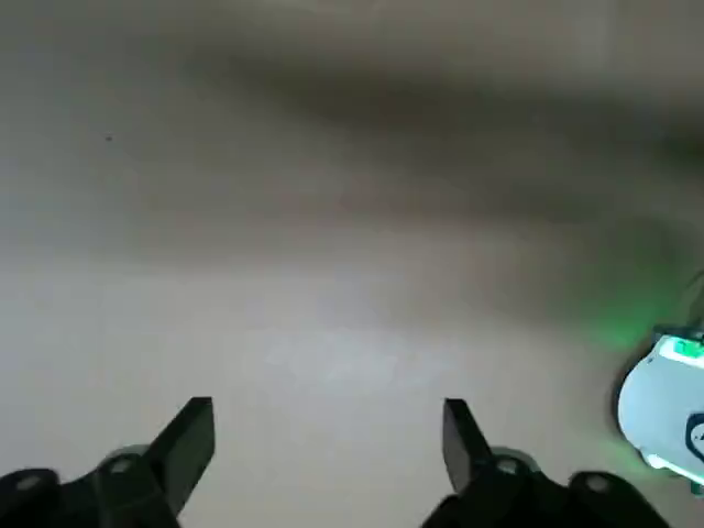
Is point (647, 199) further back in the scene than point (188, 189)?
yes

which is deeper point (112, 88) or point (681, 263)
point (681, 263)

distance from point (365, 129) to point (112, 88)? Say it as you would aloud.
twenty-five centimetres

